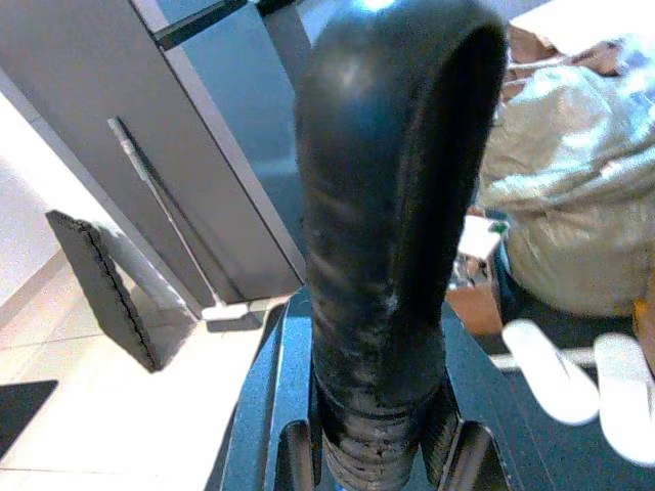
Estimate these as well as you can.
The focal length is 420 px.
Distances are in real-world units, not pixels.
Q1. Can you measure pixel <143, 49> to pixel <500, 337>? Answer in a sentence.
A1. A string stretched from pixel <143, 49> to pixel <500, 337> would measure 105.4 centimetres.

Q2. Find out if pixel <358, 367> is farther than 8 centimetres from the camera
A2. no

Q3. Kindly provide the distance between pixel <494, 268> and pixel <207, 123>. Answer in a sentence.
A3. Between pixel <494, 268> and pixel <207, 123>, the distance is 77.9 centimetres.

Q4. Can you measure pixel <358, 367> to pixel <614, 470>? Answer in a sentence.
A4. The actual distance between pixel <358, 367> and pixel <614, 470> is close to 88.8 centimetres.

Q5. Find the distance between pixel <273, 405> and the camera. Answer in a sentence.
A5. From where the picture was taken, pixel <273, 405> is about 6.7 centimetres away.

